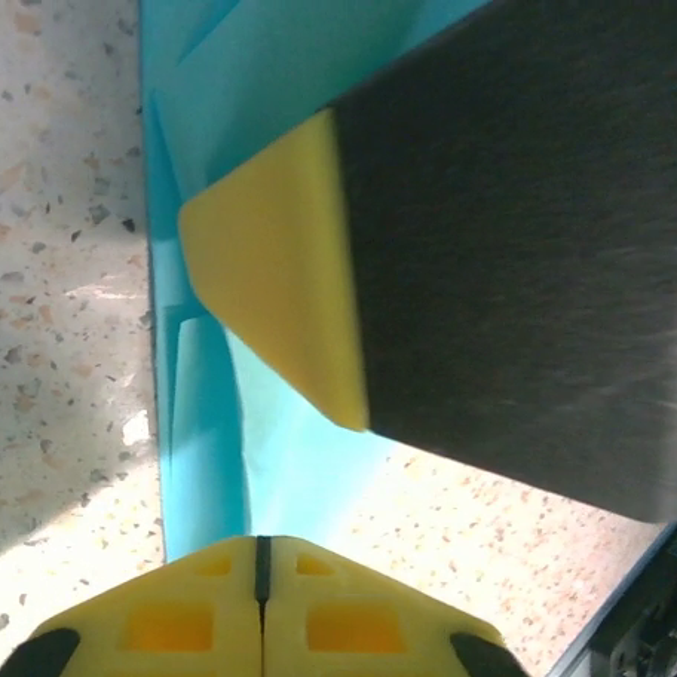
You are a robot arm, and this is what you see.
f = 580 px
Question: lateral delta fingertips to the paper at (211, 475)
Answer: 11 millimetres to the left

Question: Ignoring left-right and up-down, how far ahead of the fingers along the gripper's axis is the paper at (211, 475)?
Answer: 29 millimetres

